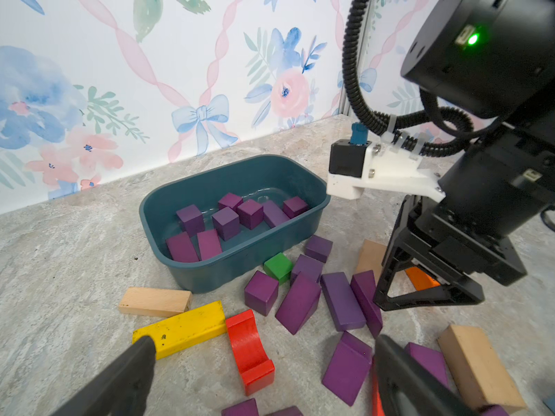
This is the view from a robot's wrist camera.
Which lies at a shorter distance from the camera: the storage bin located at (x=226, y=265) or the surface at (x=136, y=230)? The storage bin located at (x=226, y=265).
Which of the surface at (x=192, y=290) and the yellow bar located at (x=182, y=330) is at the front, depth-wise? The yellow bar located at (x=182, y=330).
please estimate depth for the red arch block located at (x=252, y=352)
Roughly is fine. 0.21 m.
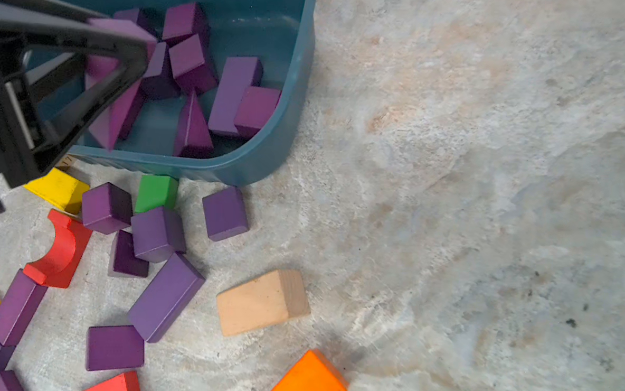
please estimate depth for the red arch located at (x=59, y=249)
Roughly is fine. 0.28 m.
